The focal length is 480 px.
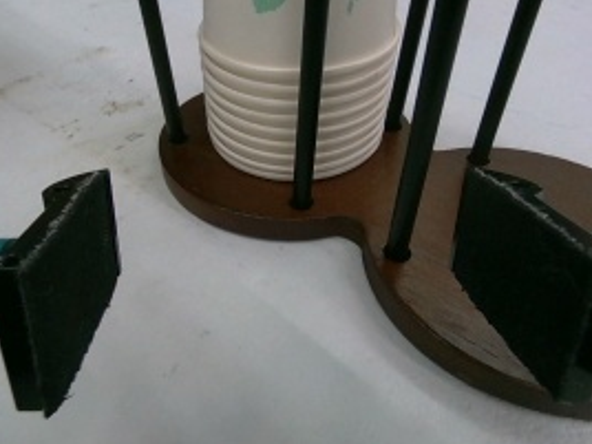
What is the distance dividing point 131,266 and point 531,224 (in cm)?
12.4

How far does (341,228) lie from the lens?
0.172 m

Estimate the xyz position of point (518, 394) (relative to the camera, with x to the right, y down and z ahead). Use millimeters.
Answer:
(57, 45, 130)

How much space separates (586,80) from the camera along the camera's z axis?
10.65 inches

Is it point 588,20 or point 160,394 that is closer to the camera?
point 160,394

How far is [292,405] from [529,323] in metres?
0.067

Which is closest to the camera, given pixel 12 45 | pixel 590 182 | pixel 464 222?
pixel 464 222

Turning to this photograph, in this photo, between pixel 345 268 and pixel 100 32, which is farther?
pixel 100 32

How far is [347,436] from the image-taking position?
12.4 centimetres

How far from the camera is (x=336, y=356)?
14.1cm

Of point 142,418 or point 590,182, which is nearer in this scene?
point 142,418

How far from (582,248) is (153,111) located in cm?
20.6

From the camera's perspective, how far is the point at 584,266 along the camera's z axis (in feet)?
0.240

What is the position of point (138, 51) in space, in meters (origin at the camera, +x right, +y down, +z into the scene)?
(-0.097, -0.104, 0.286)

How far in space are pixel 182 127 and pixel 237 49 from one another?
0.052 meters

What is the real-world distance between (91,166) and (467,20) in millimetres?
260

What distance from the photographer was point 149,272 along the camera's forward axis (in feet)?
0.525

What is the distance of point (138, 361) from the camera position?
0.445 feet

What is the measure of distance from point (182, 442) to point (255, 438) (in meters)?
0.019

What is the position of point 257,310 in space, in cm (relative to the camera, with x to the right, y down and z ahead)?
(-1.2, 2.8, 15.1)

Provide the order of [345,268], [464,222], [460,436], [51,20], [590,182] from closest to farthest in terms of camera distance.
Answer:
[464,222] → [460,436] → [345,268] → [590,182] → [51,20]

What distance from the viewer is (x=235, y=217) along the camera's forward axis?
0.553 feet

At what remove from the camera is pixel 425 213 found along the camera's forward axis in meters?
0.170
